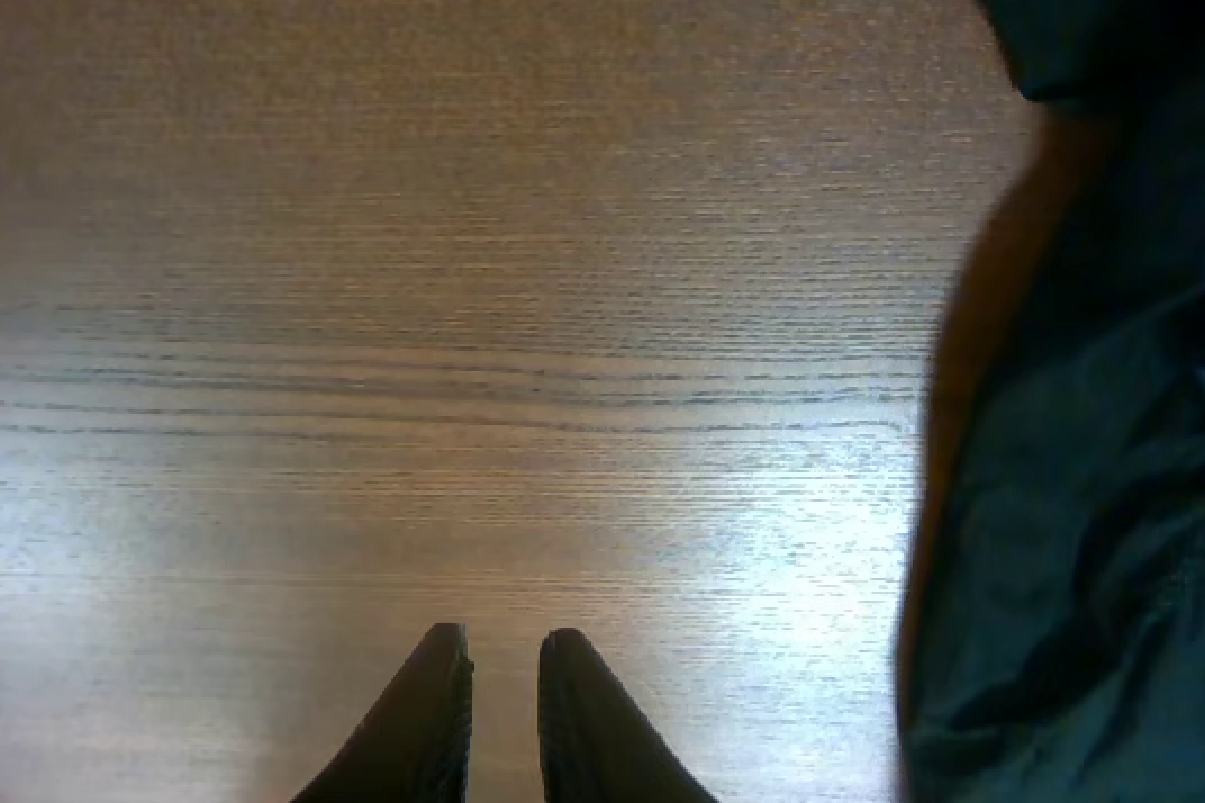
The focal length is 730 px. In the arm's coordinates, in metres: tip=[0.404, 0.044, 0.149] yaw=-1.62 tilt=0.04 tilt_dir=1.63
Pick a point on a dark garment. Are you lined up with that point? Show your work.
Dark garment: at (1064, 700)
Spot straight below the gripper: (523, 299)
Error right in the picture ≈ 0.195 m
Error up in the picture ≈ -0.133 m
Picture right, in the arm's axes = (cos(yaw), sin(yaw)) = (cos(-1.62), sin(-1.62)) = (-0.049, -0.999)
Picture up, in the arm's axes = (-sin(yaw), cos(yaw)) = (0.999, -0.049)
Move = error right × picture right + error up × picture up = 0.195 × (-0.049, -0.999) + (-0.133) × (0.999, -0.049) = (-0.142, -0.188) m
New position = tip + move = (0.404, 0.044) + (-0.142, -0.188) = (0.262, -0.144) m
Distance to move = √((-0.142)² + (-0.188)²) = 0.236 m
Lined up (within 0.02 m)? 0.236 ≥ 0.02, so no
